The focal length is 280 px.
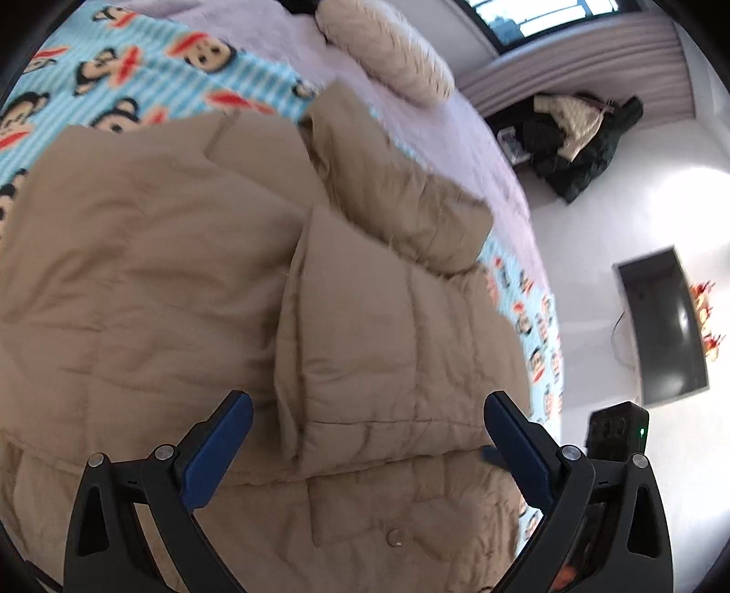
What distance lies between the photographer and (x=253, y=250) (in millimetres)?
126

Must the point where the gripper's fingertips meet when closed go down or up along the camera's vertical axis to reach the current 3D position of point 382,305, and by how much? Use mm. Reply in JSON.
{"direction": "up", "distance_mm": 38}

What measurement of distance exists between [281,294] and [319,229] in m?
0.041

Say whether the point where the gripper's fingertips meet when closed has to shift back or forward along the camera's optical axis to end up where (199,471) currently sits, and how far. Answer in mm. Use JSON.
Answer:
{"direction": "back", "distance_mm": 70}

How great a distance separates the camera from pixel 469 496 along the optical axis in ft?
0.736

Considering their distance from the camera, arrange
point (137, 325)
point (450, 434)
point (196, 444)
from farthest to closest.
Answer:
point (450, 434) > point (137, 325) > point (196, 444)

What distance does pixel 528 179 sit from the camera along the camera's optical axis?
1.582 metres

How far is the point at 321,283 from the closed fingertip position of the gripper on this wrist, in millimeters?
54

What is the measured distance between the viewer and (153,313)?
9.3 cm

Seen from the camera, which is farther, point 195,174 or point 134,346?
point 195,174

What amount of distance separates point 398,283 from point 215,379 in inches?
4.93

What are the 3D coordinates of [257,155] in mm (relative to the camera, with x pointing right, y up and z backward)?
(-67, 94, -143)

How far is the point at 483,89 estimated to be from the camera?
1.109m

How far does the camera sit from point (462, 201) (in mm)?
289

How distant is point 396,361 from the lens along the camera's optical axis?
0.165 metres

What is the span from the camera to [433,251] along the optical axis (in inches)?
9.71

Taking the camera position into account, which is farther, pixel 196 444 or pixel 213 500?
pixel 213 500

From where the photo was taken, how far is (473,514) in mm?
214

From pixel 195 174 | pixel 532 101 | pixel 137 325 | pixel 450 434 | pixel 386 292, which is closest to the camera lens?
pixel 137 325

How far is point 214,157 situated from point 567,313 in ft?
5.347

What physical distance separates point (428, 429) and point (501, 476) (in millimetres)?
188

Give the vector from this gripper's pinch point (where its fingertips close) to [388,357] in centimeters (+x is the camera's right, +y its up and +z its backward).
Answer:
(1.2, 0.8, -3.1)

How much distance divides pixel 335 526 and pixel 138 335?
14.6 cm

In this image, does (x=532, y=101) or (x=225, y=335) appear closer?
(x=225, y=335)

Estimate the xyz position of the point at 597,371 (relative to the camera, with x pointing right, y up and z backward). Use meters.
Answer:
(1.156, -0.299, -1.048)

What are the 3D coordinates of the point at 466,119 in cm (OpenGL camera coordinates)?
(34.6, 67.6, -77.8)

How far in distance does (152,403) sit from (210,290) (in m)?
0.057
